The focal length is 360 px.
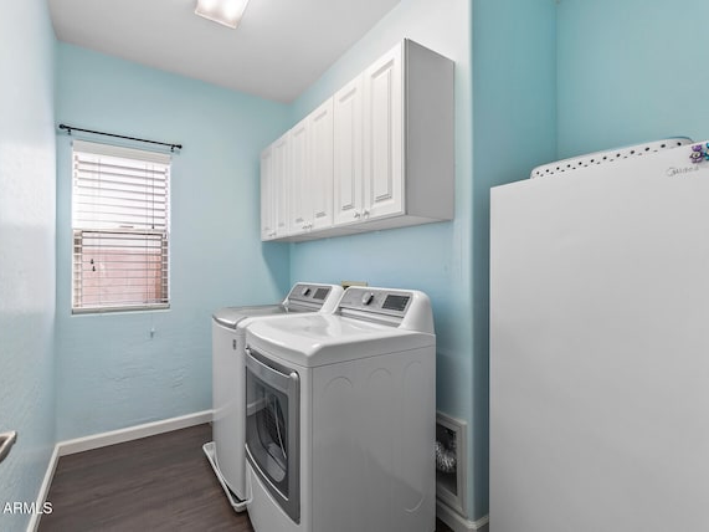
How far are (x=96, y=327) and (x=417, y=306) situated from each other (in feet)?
7.73

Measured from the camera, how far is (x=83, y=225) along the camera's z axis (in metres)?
2.60

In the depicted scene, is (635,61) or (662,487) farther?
(635,61)

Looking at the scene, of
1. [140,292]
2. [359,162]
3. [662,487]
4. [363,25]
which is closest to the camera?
[662,487]

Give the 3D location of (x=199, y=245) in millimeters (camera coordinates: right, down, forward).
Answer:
(-1267, -167, 2977)

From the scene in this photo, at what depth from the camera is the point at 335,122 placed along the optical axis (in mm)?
2165

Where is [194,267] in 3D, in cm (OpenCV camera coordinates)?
(-129, 2, 295)

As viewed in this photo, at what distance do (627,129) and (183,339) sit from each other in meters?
3.18

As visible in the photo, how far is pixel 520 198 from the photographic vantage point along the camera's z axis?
57.0 inches

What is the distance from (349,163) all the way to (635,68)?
4.72ft

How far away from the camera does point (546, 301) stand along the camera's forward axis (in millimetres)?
1348

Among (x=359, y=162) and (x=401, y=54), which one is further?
(x=359, y=162)

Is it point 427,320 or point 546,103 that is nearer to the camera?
point 427,320

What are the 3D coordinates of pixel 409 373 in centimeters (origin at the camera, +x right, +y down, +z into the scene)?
(24, 47, 157)

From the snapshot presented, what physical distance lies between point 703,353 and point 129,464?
2.98 metres

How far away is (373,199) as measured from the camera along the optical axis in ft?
6.10

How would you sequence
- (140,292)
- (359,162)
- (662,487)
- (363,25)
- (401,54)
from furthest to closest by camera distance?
(140,292) → (363,25) → (359,162) → (401,54) → (662,487)

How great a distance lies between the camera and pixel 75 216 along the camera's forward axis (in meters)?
2.57

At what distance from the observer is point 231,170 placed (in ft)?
10.2

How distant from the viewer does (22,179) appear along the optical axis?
1554 millimetres

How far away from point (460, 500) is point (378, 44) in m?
2.63

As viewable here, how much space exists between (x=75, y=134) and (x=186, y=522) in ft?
8.36

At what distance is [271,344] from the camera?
1488 mm
